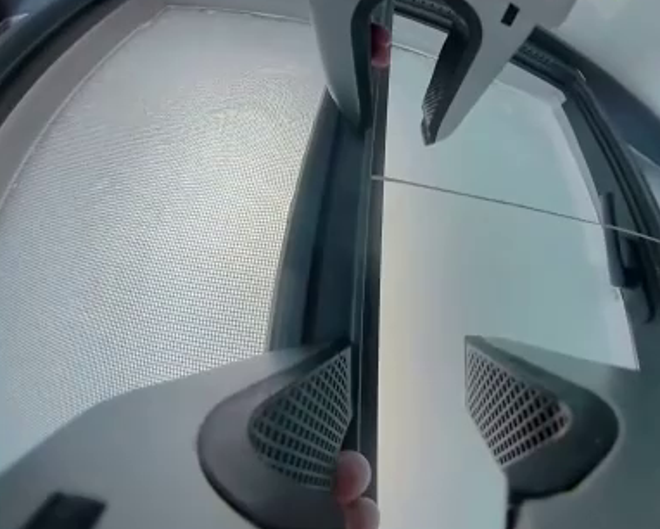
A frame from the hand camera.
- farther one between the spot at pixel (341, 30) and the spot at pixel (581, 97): the spot at pixel (581, 97)
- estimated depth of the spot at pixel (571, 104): 28.1 cm
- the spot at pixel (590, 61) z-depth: 24.8 cm
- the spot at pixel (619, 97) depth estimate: 26.5 cm
